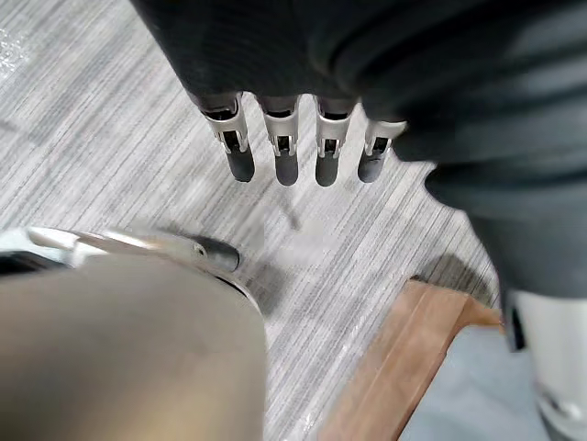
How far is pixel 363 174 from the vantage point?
0.556 ft

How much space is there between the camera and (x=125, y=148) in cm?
57.9

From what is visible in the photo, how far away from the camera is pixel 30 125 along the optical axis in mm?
553

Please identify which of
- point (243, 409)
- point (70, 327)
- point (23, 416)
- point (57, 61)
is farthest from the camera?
point (57, 61)

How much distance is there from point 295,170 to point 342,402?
0.64 meters

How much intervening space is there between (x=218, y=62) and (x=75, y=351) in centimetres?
11.9

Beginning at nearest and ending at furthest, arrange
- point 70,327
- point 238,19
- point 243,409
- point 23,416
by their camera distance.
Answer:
point 238,19, point 23,416, point 70,327, point 243,409

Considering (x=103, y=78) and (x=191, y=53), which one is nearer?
(x=191, y=53)

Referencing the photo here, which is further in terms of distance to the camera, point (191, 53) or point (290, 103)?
point (290, 103)

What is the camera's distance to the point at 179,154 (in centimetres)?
59.4

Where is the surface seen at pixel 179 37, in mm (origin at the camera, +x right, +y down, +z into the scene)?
(-31, -48, 69)

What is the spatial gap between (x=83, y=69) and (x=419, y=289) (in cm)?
86.1

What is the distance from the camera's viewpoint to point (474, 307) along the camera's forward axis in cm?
50.9

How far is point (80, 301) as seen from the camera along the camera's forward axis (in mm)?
128

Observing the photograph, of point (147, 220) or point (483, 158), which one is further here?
point (147, 220)

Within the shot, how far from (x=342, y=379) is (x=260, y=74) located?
691 millimetres

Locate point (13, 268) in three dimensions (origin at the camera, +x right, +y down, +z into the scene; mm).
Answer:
(-221, 30, 209)

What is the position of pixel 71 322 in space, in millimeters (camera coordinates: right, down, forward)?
(-97, 39, 116)

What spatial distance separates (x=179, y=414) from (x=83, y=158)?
2.088 ft

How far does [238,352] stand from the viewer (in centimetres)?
17.9

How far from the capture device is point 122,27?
0.59 m

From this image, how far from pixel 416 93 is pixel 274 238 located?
566mm

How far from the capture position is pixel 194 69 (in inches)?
3.16
